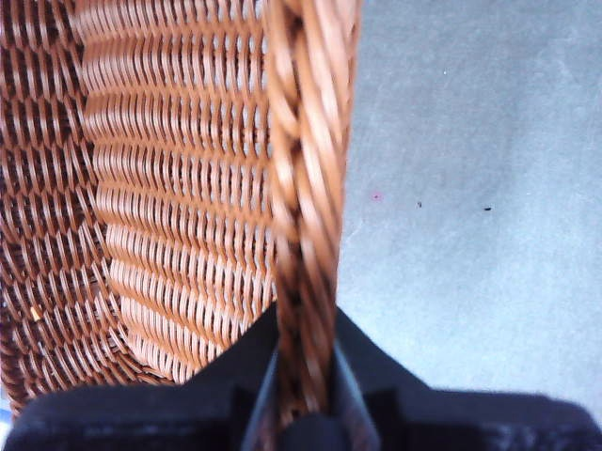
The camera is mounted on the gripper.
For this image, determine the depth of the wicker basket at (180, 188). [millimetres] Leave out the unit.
211
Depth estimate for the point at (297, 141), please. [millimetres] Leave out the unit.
89
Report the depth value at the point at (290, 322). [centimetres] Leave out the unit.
9.8
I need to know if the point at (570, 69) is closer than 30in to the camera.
Yes.
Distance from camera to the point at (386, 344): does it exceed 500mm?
No.
